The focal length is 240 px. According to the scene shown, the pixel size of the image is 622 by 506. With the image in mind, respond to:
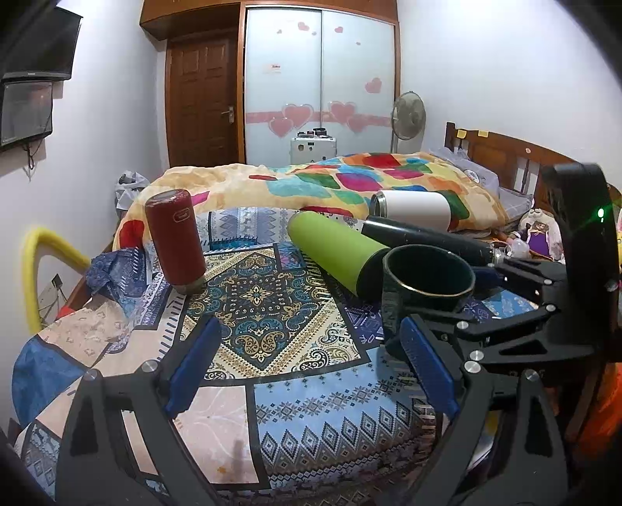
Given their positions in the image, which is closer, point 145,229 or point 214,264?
point 214,264

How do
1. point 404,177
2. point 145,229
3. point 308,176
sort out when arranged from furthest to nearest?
1. point 404,177
2. point 308,176
3. point 145,229

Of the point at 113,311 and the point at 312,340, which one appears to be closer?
the point at 312,340

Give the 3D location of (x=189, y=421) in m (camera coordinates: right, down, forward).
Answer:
(-0.095, 0.133, 0.133)

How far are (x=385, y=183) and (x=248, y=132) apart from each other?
5.100ft

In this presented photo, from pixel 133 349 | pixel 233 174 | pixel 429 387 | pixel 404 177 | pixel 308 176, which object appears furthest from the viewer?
pixel 404 177

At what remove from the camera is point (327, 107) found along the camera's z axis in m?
1.918

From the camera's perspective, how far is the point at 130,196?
4.229ft

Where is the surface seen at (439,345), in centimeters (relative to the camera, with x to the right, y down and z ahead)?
(5.1, 3.8, 8.1)

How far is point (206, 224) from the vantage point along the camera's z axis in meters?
0.529

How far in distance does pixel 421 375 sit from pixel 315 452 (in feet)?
0.343

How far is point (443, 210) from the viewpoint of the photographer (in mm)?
369

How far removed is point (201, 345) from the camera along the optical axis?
8.6 centimetres

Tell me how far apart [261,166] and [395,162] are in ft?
2.212

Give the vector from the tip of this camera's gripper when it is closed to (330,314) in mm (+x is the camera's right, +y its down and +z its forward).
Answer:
(20, 33, 119)

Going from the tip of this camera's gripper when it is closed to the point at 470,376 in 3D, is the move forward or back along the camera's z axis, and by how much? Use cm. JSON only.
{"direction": "back", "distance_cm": 7.1}

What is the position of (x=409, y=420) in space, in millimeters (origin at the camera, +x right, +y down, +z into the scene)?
(73, 127, 135)

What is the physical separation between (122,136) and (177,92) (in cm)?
103.3

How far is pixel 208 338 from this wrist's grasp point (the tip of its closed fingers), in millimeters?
58

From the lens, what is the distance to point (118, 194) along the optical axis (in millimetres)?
1269

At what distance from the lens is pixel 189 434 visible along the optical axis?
123 mm

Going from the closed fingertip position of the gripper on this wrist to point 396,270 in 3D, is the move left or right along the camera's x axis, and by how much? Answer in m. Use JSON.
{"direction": "right", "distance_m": 0.070}

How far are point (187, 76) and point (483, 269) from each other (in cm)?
301.6

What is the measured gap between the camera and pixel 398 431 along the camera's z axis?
5.11 inches

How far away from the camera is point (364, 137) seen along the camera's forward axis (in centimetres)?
211.8

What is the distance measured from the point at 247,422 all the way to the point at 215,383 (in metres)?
0.047

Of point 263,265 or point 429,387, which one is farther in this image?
point 263,265
